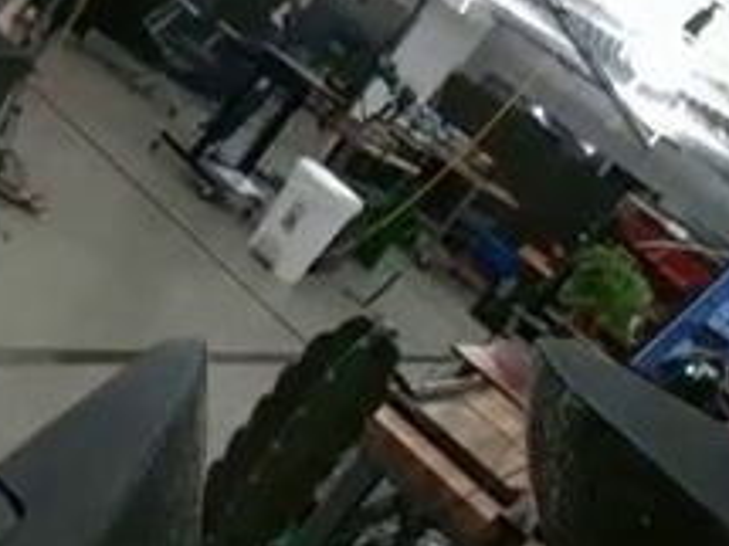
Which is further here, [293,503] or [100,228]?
[100,228]

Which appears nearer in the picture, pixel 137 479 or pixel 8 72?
pixel 137 479

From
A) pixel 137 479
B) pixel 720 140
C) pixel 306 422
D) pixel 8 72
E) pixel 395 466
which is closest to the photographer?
pixel 137 479

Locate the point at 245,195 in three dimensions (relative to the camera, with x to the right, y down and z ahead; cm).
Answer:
(-68.7, -44.8, 620.8)

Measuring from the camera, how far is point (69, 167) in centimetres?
522.5

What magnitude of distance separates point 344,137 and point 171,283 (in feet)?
5.405

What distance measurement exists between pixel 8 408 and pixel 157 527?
3.107m

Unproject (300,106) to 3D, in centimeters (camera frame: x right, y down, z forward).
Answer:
(-37.1, -92.9, 607.2)

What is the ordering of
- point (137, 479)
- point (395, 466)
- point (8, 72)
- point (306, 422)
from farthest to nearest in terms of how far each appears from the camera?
point (8, 72) → point (395, 466) → point (306, 422) → point (137, 479)

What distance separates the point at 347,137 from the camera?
19.710 ft

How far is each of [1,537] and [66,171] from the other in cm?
534.2

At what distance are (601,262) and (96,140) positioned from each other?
145.49 inches

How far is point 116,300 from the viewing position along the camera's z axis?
13.879 ft

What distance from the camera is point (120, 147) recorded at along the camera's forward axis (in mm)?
6130

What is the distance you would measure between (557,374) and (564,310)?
2.960 meters

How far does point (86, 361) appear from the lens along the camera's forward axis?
11.712 feet

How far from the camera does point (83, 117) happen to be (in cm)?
614.1

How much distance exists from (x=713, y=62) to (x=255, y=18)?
240.8 cm

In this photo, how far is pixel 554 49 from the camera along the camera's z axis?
5681mm

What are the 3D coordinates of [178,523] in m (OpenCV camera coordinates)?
(-0.015, 0.019, 0.086)

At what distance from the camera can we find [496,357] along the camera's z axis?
7.847ft

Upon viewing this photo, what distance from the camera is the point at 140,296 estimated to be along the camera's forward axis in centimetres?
442.7

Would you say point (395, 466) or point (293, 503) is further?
point (395, 466)
